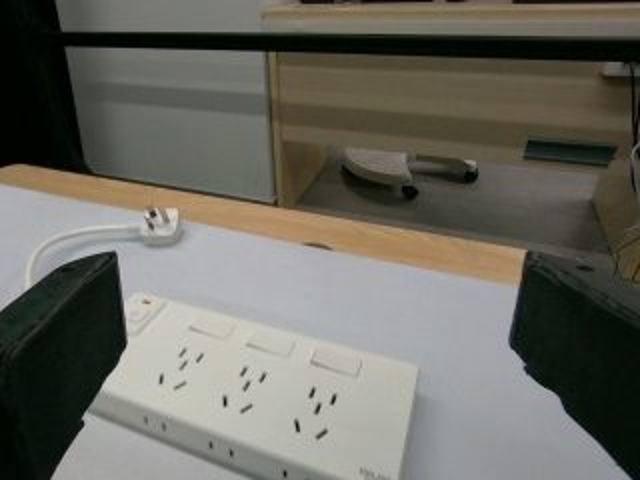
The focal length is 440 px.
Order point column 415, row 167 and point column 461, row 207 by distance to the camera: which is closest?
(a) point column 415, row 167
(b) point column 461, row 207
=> b
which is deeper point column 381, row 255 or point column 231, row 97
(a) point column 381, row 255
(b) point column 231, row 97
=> b
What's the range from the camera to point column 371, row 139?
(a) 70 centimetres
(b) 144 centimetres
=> b
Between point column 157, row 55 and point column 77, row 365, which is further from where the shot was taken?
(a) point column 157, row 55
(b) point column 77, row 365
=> a
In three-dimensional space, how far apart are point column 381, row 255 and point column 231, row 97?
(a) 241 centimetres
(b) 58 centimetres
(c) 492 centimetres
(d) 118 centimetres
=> d
